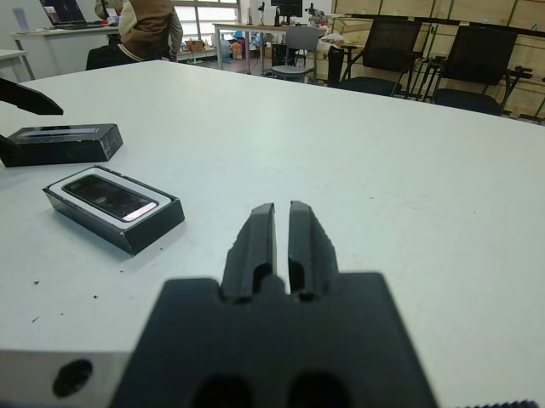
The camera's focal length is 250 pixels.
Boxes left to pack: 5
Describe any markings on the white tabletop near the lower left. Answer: A few small dark specks.
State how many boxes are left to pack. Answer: There are 5 boxes left to pack.
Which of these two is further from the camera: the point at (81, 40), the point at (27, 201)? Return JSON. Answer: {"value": "point at (81, 40)"}
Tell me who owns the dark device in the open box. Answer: Can't tell from the photo.
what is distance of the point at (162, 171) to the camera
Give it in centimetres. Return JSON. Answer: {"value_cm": 28.1}
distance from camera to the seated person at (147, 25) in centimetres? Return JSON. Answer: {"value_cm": 185.6}
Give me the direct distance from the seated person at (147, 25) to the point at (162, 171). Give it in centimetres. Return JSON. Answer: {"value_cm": 226.8}
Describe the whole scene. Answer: A dark two-fingered gripper reaches over a large white table, with an open black box holding a dark, glossy device to its left and another black box behind that. In the background there is a room with black chairs, desks and a person in a brown jacket with pale sleeves.
